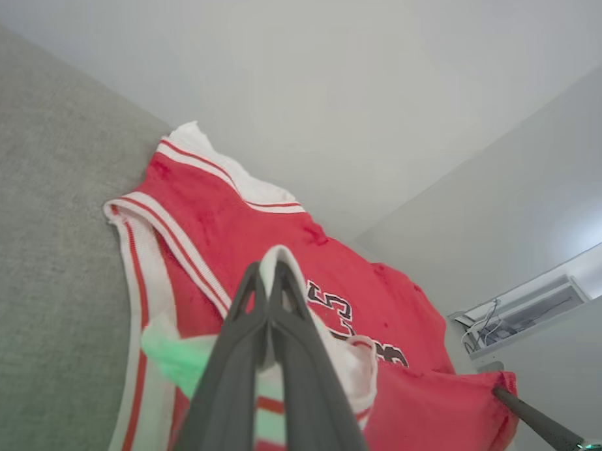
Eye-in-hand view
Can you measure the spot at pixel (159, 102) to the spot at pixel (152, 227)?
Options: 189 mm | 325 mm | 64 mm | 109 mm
325 mm
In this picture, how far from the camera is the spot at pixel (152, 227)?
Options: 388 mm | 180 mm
180 mm
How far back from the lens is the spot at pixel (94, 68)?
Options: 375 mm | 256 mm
375 mm
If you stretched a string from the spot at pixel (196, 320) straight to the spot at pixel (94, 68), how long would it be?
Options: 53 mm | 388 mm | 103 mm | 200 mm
388 mm
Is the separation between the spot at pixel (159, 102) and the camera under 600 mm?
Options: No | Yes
Yes
